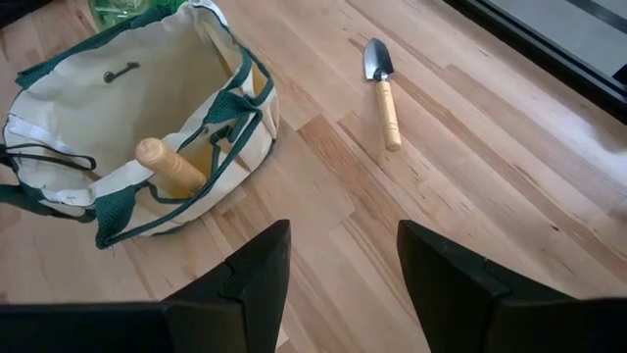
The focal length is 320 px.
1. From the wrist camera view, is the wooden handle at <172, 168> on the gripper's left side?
Yes.
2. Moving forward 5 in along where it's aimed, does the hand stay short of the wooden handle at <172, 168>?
No.
